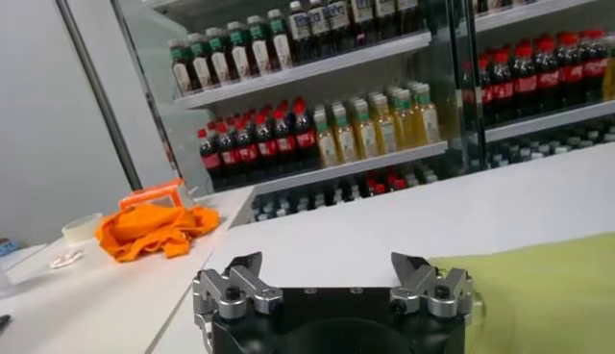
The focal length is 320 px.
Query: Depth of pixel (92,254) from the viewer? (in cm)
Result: 71.5 cm
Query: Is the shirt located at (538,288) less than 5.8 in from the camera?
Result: no
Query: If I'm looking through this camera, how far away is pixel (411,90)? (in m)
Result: 1.109 m
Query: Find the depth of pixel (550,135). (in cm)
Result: 124.7 cm
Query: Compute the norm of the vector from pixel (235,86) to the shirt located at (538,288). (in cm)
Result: 98.8 cm
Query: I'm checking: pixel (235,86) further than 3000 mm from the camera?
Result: no
